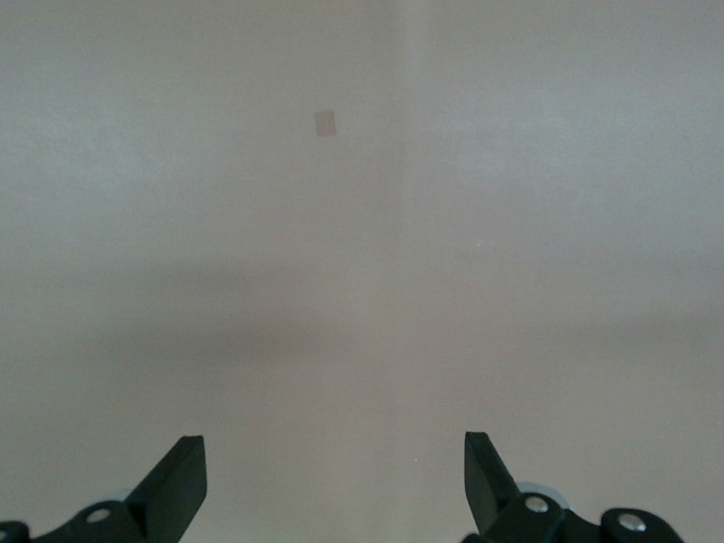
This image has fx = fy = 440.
* **camera proximity point (370, 518) vs point (313, 87):** point (313, 87)
* **point (577, 376) z distance from camera (centimetres):** 59.5
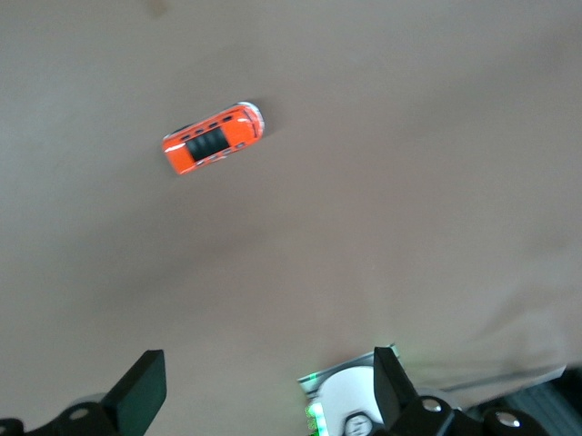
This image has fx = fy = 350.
* **camera proximity point (560, 197) vs point (65, 18):** point (65, 18)
* **point (509, 282) z distance from camera (centimetres):** 62.1
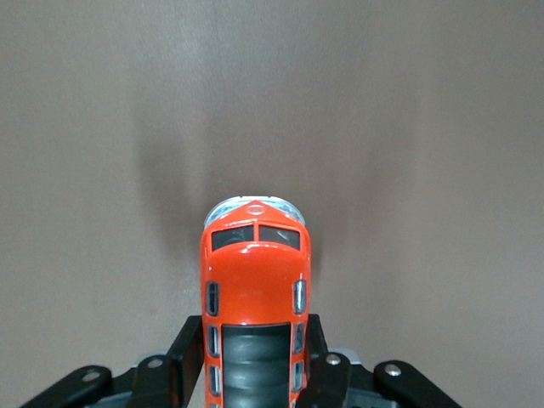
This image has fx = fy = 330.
* **camera proximity point (471, 344) vs point (371, 121):** point (371, 121)
* **point (283, 339) z distance from camera (centimetres):** 13.0
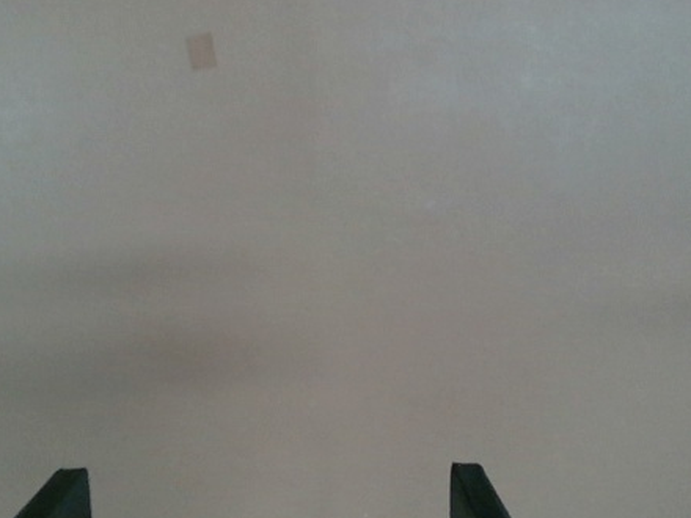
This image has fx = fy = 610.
* **point (639, 445) z distance from camera (centimetres):** 61.4
